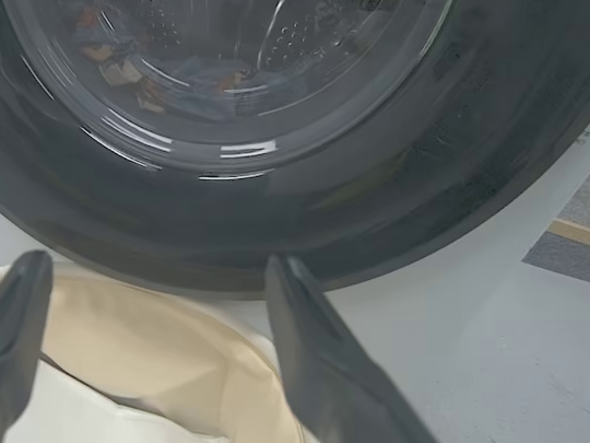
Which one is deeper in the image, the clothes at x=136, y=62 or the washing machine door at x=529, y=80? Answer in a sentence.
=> In this photo, of the washing machine door at x=529, y=80 and the clothes at x=136, y=62, the more distant one is the clothes.
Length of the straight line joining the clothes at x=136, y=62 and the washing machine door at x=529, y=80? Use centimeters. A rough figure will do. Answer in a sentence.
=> The 3D distance between the clothes at x=136, y=62 and the washing machine door at x=529, y=80 comes to 30 cm.
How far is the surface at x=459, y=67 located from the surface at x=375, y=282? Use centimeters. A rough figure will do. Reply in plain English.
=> Straight-line distance, the surface at x=459, y=67 to the surface at x=375, y=282: 19 cm.
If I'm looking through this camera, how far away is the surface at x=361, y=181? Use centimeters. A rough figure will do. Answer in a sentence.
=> The surface at x=361, y=181 is at a depth of 39 cm.
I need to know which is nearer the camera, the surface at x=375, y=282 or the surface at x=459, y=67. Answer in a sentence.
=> Of the surface at x=459, y=67 and the surface at x=375, y=282, the one nearer the lens is the surface at x=459, y=67.
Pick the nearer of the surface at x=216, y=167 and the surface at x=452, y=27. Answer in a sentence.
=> The surface at x=216, y=167 and the surface at x=452, y=27 differ in depth, and the closer of them is the surface at x=452, y=27.
